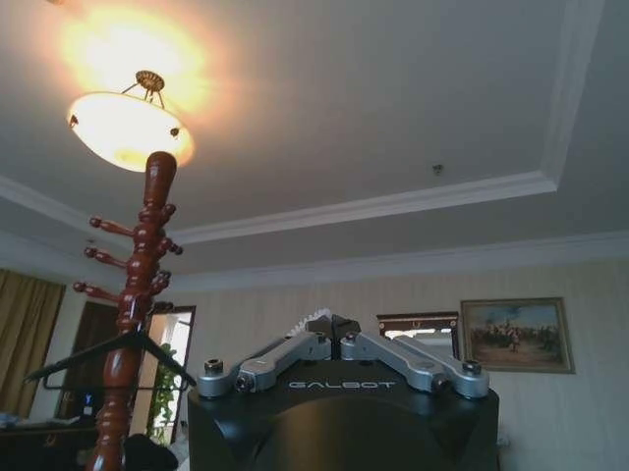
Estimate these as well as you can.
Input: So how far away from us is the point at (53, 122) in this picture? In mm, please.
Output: 2389 mm
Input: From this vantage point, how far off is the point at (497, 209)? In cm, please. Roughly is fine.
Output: 292 cm
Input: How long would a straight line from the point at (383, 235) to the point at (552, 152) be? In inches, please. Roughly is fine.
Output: 58 in
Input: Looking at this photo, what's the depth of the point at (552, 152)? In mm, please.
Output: 2343 mm
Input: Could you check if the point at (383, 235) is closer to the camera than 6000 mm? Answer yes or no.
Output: Yes
